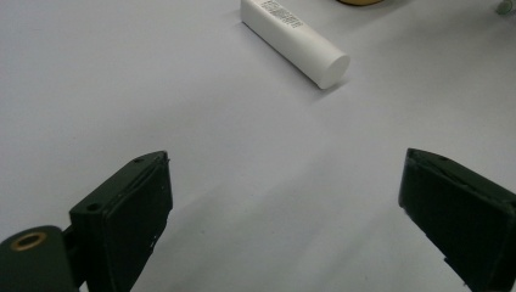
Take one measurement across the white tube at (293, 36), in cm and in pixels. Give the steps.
Real size ≈ 2.4 cm
Edge pixels: (280, 53), (305, 23)
Apparent size = √((305 - 280)² + (53 - 23)²) = 39 px
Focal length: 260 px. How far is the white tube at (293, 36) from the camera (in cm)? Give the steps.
Distance = focal length · real size / apparent size = 260 · 2.4 / 39 = 16.0 cm
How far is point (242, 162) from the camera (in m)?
0.133
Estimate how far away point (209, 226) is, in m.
0.114
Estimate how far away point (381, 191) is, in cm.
13.1
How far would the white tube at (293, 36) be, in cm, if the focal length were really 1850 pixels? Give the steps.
Distance = focal length · real size / apparent size = 1850 · 2.4 / 39 = 113.8 cm
